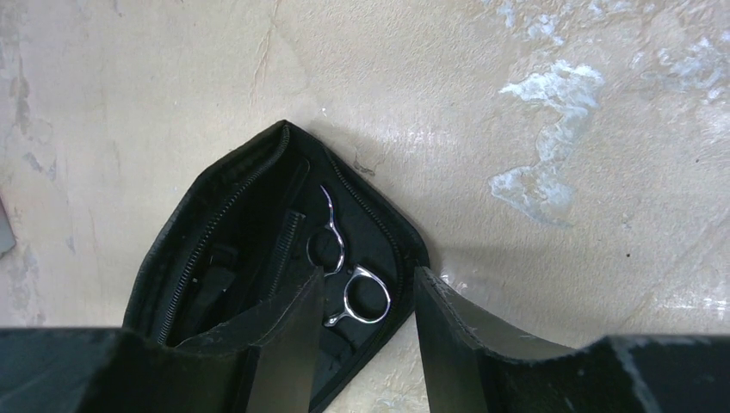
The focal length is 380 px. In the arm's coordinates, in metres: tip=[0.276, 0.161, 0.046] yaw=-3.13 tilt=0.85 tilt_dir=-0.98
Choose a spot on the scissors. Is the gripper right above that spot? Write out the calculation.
Scissors: pixel (361, 273)
Spot straight below the gripper: (397, 263)
Gap right in the image ≈ -0.018 m
Gap up in the image ≈ -0.008 m
Image right, in the arm's axes = (cos(yaw), sin(yaw)) = (cos(-3.13), sin(-3.13)) = (-1.000, -0.012)
Image up, in the arm's axes = (-sin(yaw), cos(yaw)) = (0.012, -1.000)
Move = gap right * image right + gap up * image up = -0.018 * (-1.000, -0.012) + (-0.008) * (0.012, -1.000) = (0.018, 0.008) m
Goal = tip + move = (0.276, 0.161) + (0.018, 0.008) = (0.294, 0.169) m
Length of the move = sqrt(0.018^2 + 0.008^2) = 0.01970 m
Lined up (within 0.02 m)? 0.01970 < 0.02, so yes
